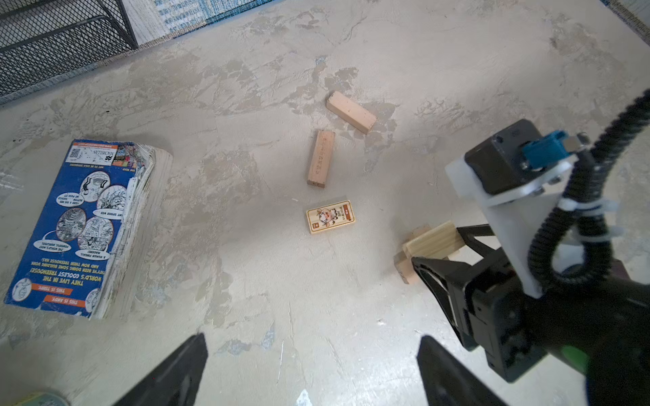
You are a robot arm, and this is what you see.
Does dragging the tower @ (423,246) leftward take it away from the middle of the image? No
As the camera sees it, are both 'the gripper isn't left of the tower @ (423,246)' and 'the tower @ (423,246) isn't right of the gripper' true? No
